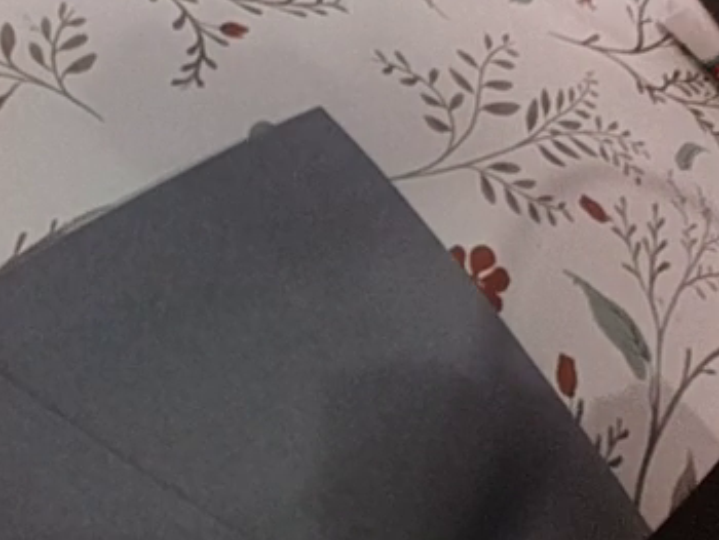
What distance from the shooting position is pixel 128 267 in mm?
117

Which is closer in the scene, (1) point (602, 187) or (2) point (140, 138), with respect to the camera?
(2) point (140, 138)

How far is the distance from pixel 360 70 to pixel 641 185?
0.291 feet

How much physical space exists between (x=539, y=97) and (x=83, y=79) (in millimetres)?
119

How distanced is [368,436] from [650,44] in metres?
0.188

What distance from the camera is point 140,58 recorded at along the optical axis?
0.137 meters

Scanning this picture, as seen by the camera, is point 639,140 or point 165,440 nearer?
point 165,440

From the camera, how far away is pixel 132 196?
0.123m

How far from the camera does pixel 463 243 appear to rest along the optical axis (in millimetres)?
151

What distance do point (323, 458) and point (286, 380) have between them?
1.5cm

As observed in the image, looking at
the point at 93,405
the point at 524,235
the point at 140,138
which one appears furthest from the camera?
the point at 524,235

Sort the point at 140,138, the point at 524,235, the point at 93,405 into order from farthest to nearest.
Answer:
the point at 524,235 > the point at 140,138 > the point at 93,405

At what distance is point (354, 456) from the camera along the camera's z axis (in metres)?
0.119

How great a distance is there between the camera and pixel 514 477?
0.131 metres

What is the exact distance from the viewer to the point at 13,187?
11.4cm

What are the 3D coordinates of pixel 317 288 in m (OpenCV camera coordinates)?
(-0.008, 0.003, 0.130)

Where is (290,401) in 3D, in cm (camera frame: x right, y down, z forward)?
(-1.2, 2.3, 11.8)

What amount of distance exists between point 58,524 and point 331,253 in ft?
0.233

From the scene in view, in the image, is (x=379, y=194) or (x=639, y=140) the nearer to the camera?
(x=379, y=194)

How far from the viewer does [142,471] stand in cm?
10.3

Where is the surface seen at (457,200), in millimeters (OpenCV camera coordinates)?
(22, -16, 156)

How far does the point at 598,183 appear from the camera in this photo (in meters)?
0.182

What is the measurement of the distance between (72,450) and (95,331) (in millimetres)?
21
